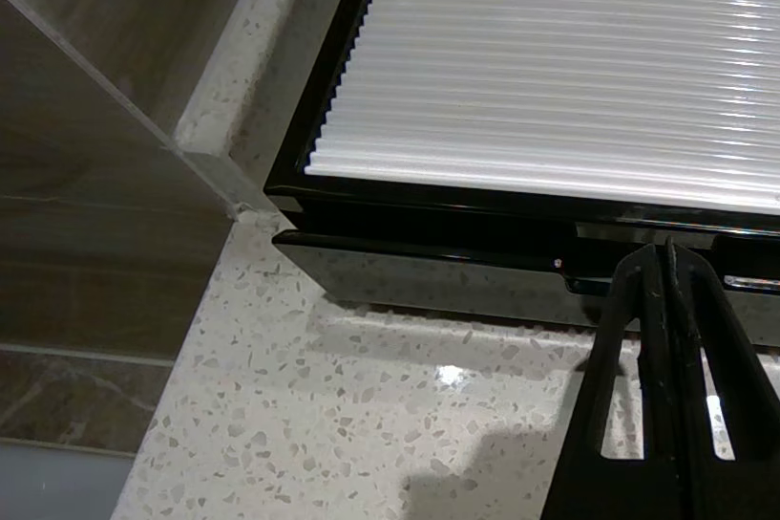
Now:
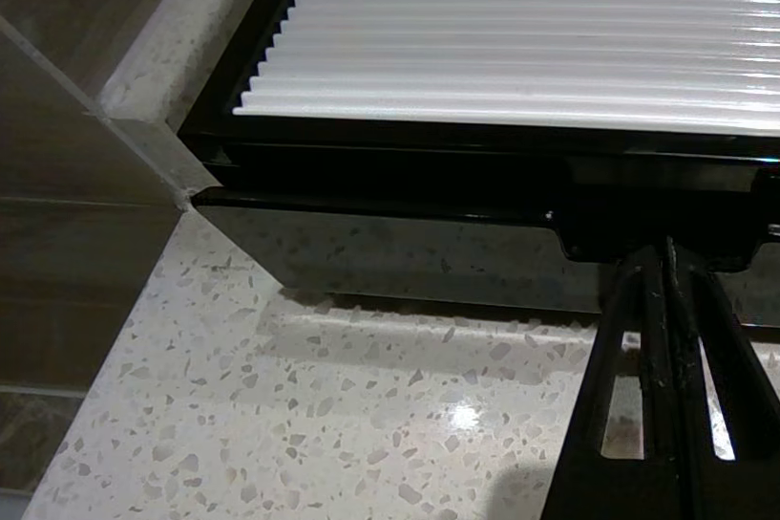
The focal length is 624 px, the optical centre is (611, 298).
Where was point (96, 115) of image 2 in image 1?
[172, 149]
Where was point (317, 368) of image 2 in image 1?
[359, 363]
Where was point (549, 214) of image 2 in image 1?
[557, 262]
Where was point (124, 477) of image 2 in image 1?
[206, 449]
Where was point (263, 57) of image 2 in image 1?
[324, 120]
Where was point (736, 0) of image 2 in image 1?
[709, 85]
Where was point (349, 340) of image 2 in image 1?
[385, 340]
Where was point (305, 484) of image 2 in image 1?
[355, 457]
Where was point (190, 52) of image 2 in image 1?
[245, 90]
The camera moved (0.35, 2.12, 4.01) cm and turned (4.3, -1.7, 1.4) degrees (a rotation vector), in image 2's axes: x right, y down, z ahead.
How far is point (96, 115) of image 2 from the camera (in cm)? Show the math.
Match in image 1: (172, 149)
Lens distortion: small
Without the rotation = (172, 149) rotated by (-4.3, 1.7, -1.4) degrees = (202, 210)
Disparity in x = 202 - 96 = 106 px
Pixels from centre = 202 - 611 = -409 px
Depth = (focal length · move right - pixels from centre · move ahead) / disparity = (624 · 0.35 - (-409) · 4.01) / 106 = (218.4 - (-1640.09)) / 106 = 1858.49 / 106 = 17.5 cm
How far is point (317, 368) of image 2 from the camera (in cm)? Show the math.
Match in image 1: (359, 363)
Lens distortion: small
Without the rotation = (359, 363) rotated by (-4.3, 1.7, -1.4) degrees = (380, 416)
Disparity in x = 380 - 317 = 63 px
Pixels from centre = 380 - 611 = -231 px
Depth = (focal length · move right - pixels from centre · move ahead) / disparity = (624 · 0.35 - (-231) · 4.01) / 63 = (218.4 - (-926.31)) / 63 = 1144.71 / 63 = 18.2 cm
